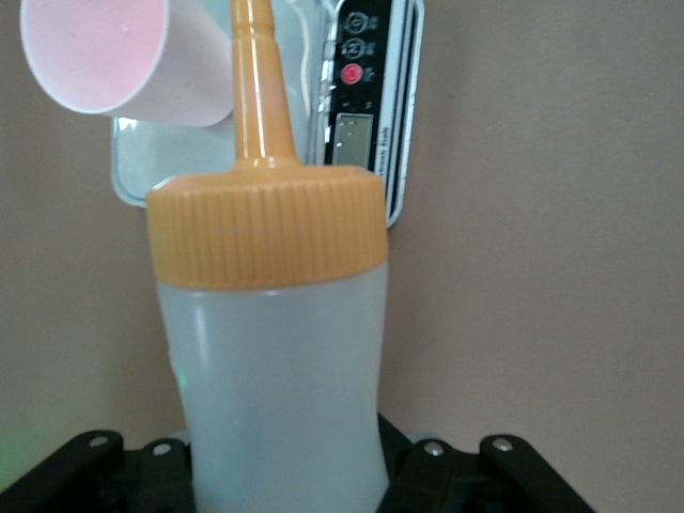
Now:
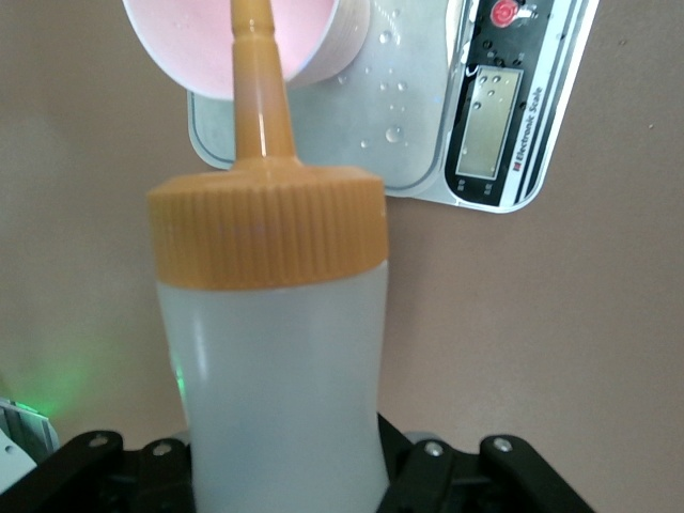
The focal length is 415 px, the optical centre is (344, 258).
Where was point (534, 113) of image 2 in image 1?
[386, 147]
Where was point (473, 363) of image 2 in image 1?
[377, 393]
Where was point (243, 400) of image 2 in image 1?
moved
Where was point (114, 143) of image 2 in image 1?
[62, 199]
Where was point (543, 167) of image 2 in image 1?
[400, 188]
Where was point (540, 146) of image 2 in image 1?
[395, 173]
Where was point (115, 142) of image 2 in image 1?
[62, 198]
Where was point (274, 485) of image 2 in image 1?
moved
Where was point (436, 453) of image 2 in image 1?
on the gripper
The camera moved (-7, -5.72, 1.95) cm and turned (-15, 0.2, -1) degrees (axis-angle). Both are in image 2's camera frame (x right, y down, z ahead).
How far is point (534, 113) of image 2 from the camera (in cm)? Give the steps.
Same point in image 1: (386, 147)
Lens distortion: small
Without the rotation = (386, 147) rotated by (15, -0.2, 1) degrees = (392, 20)
Parallax in x = 392 - 534 = -142 px
Pixels from centre = 392 - 344 = 48 px
Depth = (focal length · move right - pixels from centre · move ahead) / parallax = (415 · (-7) - 48 · 1.95) / (-142) = (-2905 - 93.6) / (-142) = -2998.6 / (-142) = 21.1 cm
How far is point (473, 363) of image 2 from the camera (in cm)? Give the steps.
Same point in image 1: (377, 393)
Lens distortion: small
Without the rotation = (377, 393) rotated by (15, -0.2, 1) degrees = (373, 280)
Parallax in x = 373 - 473 = -100 px
Pixels from centre = 373 - 344 = 29 px
Depth = (focal length · move right - pixels from centre · move ahead) / parallax = (415 · (-7) - 29 · 1.95) / (-100) = (-2905 - 56.55) / (-100) = -2961.55 / (-100) = 29.6 cm
